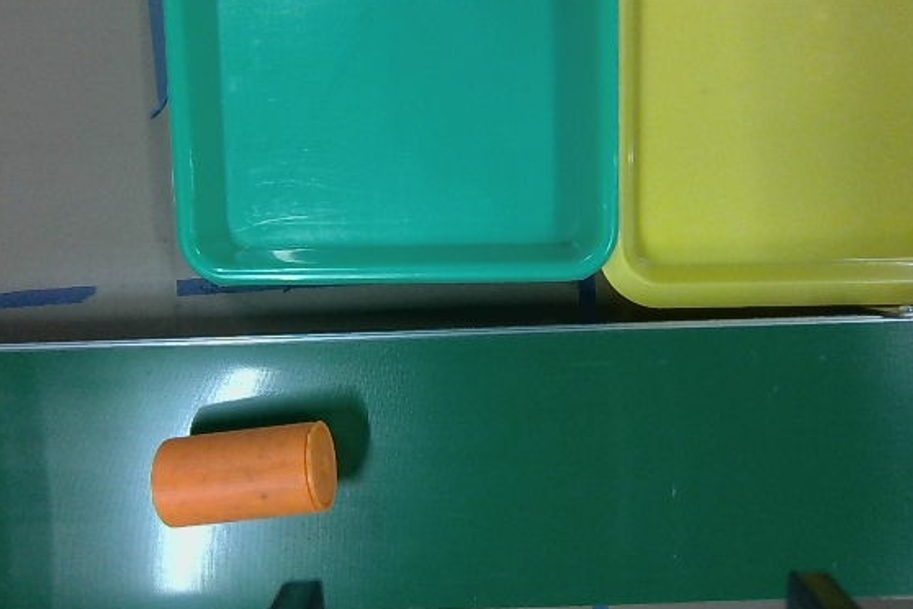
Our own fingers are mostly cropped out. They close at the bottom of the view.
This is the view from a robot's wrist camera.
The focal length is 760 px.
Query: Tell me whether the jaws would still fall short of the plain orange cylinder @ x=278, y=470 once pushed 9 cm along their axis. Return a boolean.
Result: true
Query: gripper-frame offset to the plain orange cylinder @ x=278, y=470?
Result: left by 0.12 m, down by 0.04 m, forward by 0.21 m
